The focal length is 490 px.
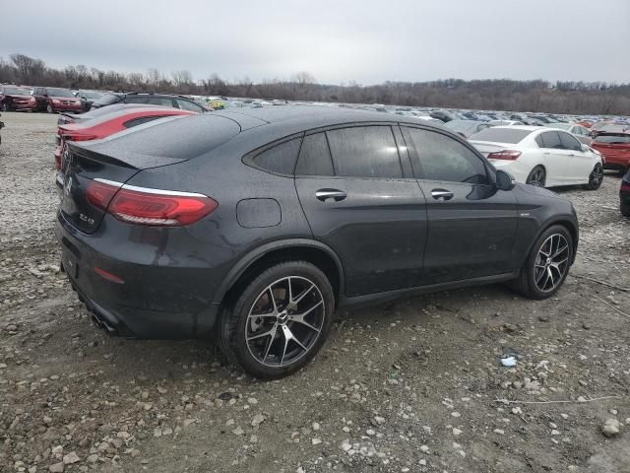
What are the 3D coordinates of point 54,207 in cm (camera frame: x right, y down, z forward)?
(-370, -41, 694)

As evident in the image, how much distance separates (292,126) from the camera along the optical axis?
10.4 ft

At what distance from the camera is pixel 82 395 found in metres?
2.87

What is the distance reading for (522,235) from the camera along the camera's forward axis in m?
4.32

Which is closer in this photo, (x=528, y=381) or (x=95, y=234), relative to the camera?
(x=95, y=234)

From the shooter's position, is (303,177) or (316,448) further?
(303,177)

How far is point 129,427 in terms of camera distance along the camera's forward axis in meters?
2.66

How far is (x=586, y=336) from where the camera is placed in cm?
400

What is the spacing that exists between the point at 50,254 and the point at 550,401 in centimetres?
473

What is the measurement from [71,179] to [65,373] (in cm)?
123

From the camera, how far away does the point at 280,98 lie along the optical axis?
246ft

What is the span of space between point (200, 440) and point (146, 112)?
6576 mm

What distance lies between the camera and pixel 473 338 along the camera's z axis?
386 cm

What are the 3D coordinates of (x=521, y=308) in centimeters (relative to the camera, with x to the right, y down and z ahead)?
(189, 66, 446)

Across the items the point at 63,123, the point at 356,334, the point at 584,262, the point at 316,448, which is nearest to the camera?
the point at 316,448

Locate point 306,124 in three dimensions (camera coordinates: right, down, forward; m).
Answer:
(-0.06, -0.74, 3.23)

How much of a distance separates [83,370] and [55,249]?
100 inches

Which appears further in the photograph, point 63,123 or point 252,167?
point 63,123

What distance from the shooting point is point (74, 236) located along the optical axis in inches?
115

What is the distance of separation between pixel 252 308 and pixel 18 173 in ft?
28.0

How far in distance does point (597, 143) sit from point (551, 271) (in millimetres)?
12682

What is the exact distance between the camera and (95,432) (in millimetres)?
2592

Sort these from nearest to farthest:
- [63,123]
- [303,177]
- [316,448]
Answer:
[316,448]
[303,177]
[63,123]
